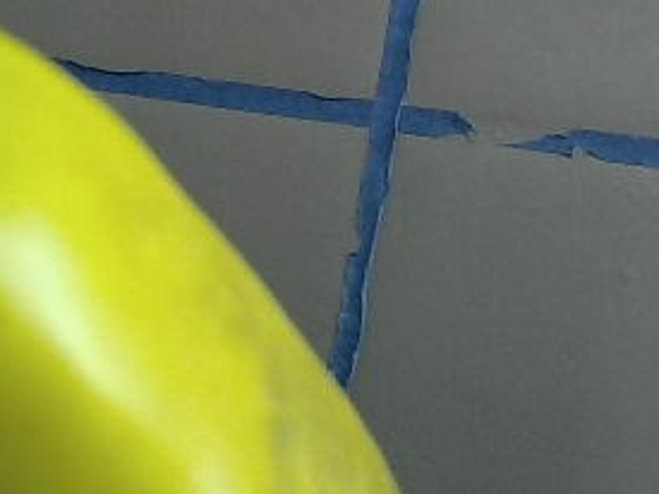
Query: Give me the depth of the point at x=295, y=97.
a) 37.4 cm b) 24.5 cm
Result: a
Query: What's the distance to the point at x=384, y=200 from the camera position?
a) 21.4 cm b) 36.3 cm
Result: b
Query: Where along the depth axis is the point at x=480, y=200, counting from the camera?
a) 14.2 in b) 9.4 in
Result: a
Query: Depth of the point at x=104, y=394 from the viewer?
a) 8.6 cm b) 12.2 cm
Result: a
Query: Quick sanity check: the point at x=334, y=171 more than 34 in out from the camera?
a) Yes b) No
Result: b
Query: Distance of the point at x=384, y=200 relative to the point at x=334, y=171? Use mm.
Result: 19 mm
